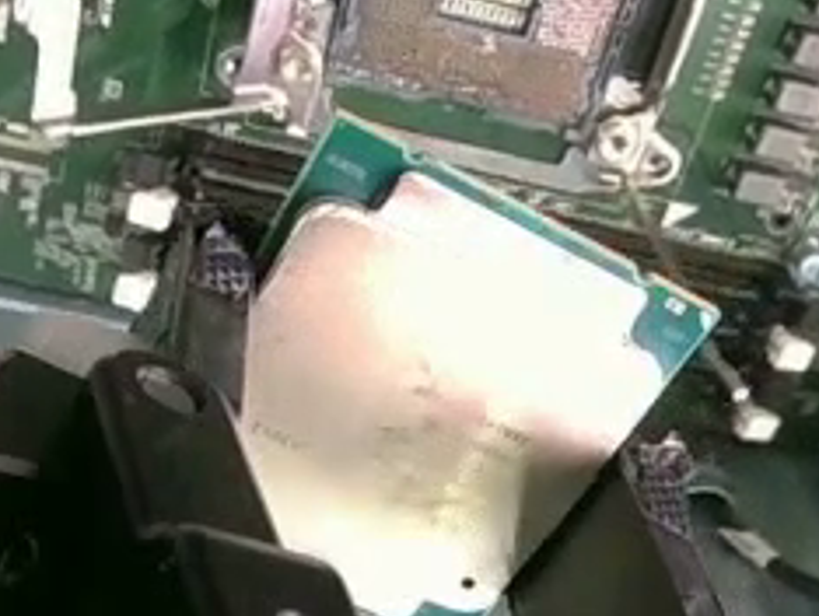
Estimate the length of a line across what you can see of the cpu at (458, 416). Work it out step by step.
True size ≈ 4.3 cm
Edge pixels: (249, 303), (585, 485)
Size in the image = √((585 − 249)² + (485 − 303)²) = 382 px
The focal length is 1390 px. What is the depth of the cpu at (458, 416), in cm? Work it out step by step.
Distance from the camera = focal length × true size ÷ size in the image = 1390 × 4.3 ÷ 382 = 15.6 cm
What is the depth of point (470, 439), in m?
0.151
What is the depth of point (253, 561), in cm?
9.4
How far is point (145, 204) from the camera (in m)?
0.294
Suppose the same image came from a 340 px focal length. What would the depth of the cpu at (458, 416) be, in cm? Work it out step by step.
Distance from the camera = focal length × true size ÷ size in the image = 340 × 4.3 ÷ 382 = 3.8 cm
